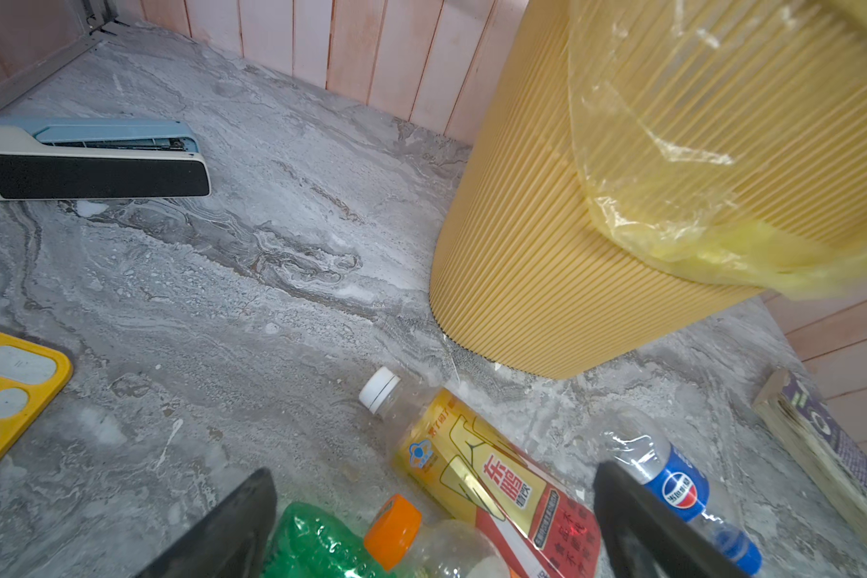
**Question:** Keeping the yellow-and-red labelled bottle located at column 492, row 480 visible while masking the green bottle located at column 317, row 545, from which side of the image should a card slide in: right or left?
**Answer:** left

**Question:** If you stood behind the lens, would the green bottle located at column 317, row 545 be on your right compared to the yellow-and-red labelled bottle located at column 492, row 480?
**Answer:** no

